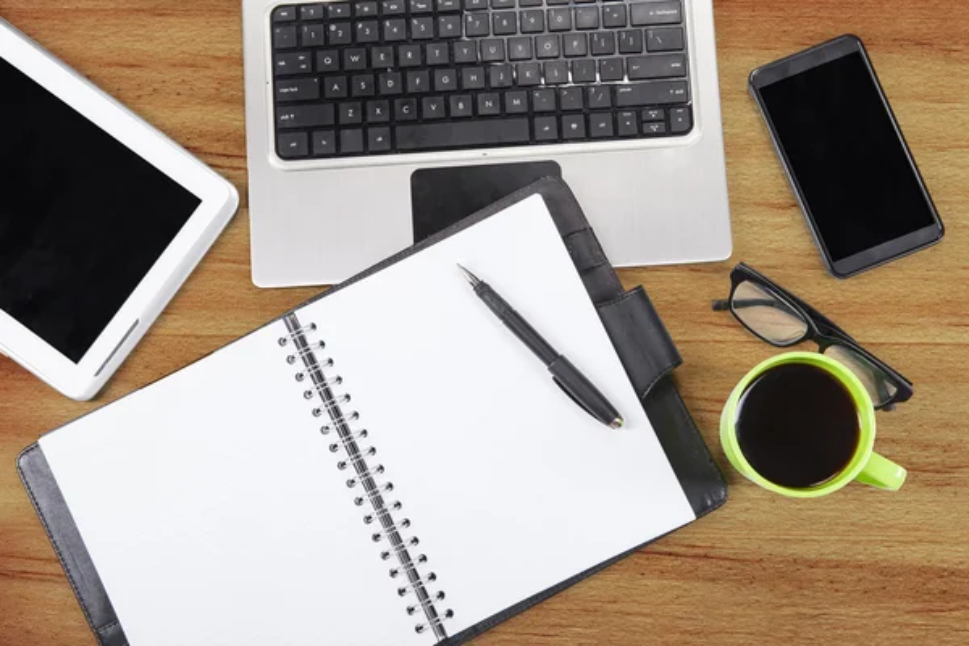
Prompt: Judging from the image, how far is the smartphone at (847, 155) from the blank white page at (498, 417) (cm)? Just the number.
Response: 28.0

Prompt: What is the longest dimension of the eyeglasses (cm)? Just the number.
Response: 13.6

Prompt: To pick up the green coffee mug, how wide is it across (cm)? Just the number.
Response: 8.3

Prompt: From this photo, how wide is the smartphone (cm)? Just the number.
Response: 7.5

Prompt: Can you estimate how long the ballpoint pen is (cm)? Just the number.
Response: 14.4

